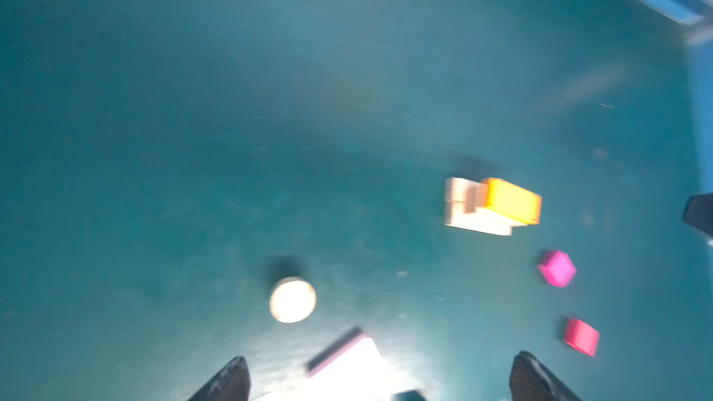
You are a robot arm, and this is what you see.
Q1. lateral offset of the magenta cube at pixel (557, 267) from the gripper fingers?
A. right 233 mm
B. left 233 mm
A1. A

Q2. How far away does the magenta cube at pixel (557, 267) sit from the point where this was shot?
A. 542 mm
B. 807 mm
C. 365 mm
A2. C

